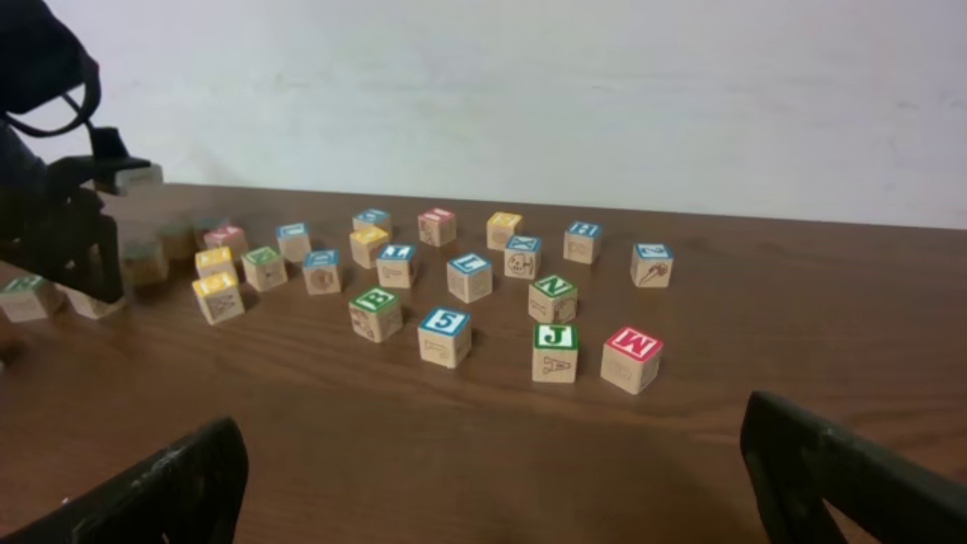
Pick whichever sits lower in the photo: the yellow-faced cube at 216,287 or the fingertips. the fingertips
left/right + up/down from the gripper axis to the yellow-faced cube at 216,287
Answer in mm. left: 224 mm, then down: 115 mm
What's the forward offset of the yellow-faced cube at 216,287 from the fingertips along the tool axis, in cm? 29.7 cm
